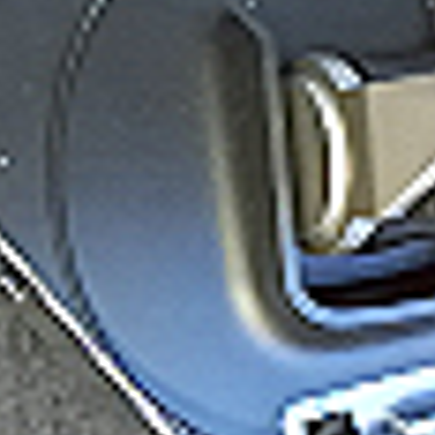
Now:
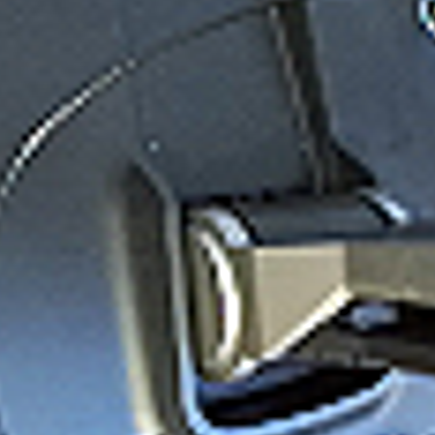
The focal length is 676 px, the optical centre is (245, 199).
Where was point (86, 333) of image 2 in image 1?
[176, 195]
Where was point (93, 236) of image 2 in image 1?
[183, 88]
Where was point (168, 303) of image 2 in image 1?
[268, 165]
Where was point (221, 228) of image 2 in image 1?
[326, 69]
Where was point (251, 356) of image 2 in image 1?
[363, 215]
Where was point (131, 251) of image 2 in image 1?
[226, 106]
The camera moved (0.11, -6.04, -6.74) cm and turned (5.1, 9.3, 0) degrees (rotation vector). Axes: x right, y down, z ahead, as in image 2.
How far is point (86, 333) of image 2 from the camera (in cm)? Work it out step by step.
Match in image 1: (176, 195)
Lens distortion: small
Corrected for the turn = (176, 195) rotated by (-5.1, -9.3, 0) degrees = (62, 256)
Parallax in y = 256 - 333 = -77 px
Pixels from centre = 256 - 199 = 57 px
Depth = (focal length · move down - pixels from centre · move ahead) / parallax = (676 · (-6.04) - 57 · (-6.74)) / (-77) = (-4083.04 - (-384.18)) / (-77) = -3698.86 / (-77) = 48.0 cm
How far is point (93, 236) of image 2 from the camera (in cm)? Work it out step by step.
Match in image 1: (183, 88)
Lens distortion: small
Corrected for the turn = (183, 88) rotated by (-5.1, -9.3, 0) degrees = (71, 147)
Parallax in y = 147 - 236 = -89 px
Pixels from centre = 147 - 199 = -52 px
Depth = (focal length · move down - pixels from centre · move ahead) / parallax = (676 · (-6.04) - (-52) · (-6.74)) / (-89) = (-4083.04 - 350.48) / (-89) = -4433.52 / (-89) = 49.8 cm
